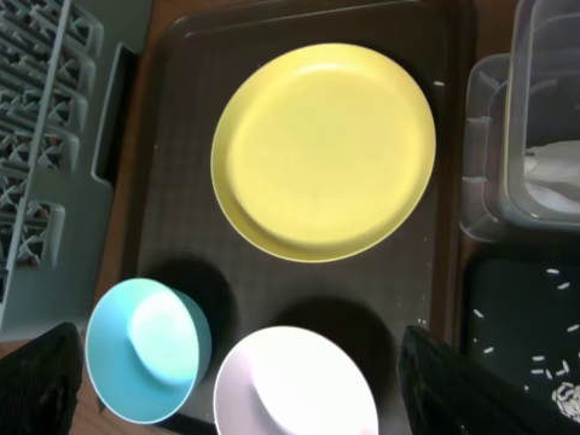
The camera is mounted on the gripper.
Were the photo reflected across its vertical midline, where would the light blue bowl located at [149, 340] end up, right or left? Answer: right
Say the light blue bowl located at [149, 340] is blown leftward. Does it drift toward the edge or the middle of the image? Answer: the edge
